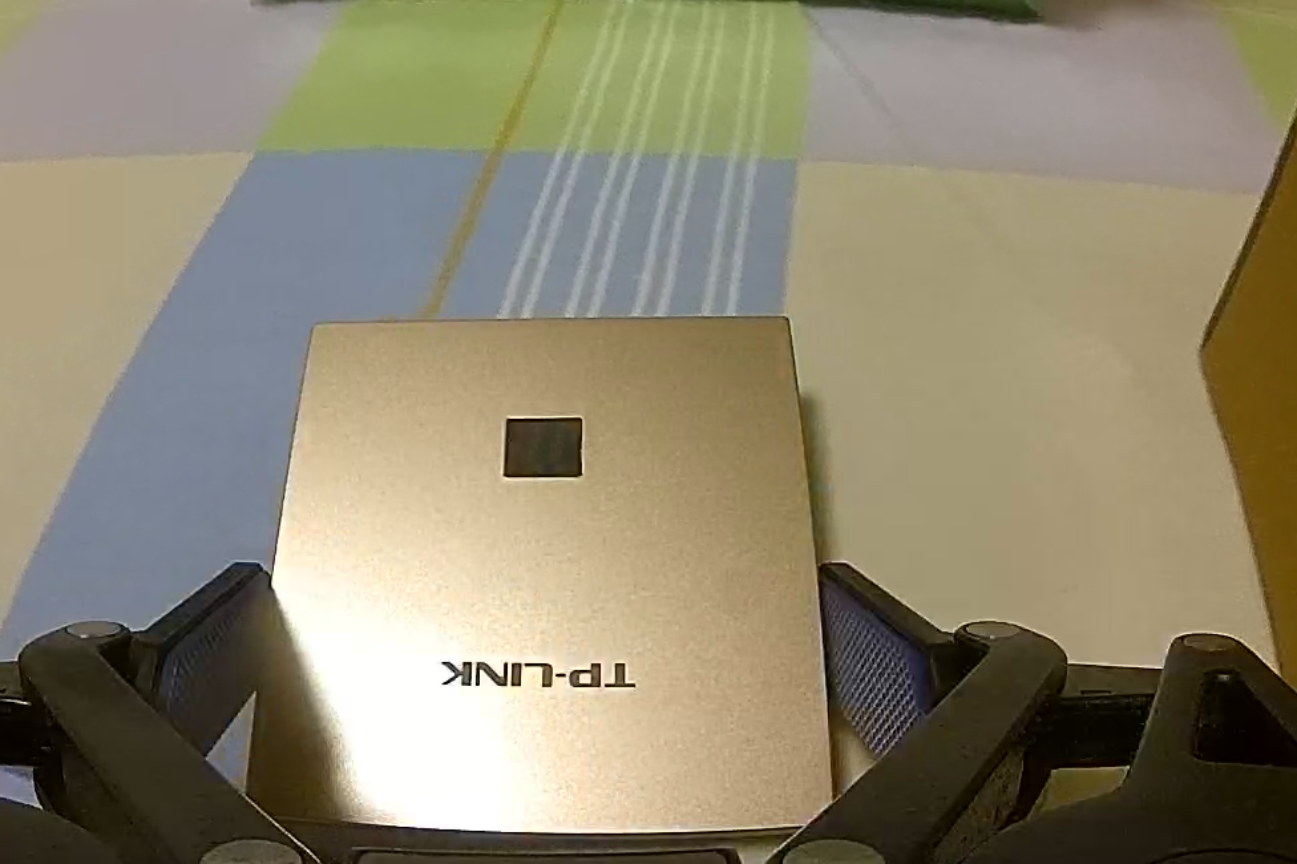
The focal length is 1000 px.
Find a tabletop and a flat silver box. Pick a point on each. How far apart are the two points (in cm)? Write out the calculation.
Tabletop: pixel (120, 246), depth ~ 25.0 cm
Flat silver box: pixel (545, 565), depth ~ 13.5 cm
Offset in the image plane ~ 12.7 cm
Depth offset = 25.0 - 13.5 = 11.5 cm
Straight-line distance = sqrt(offset in the image plane**2 + depth offset**2) = sqrt(12.7**2 + 11.5**2) = 17.1 cm
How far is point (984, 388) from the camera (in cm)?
18.8
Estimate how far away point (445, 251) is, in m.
0.23
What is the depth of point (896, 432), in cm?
18.5
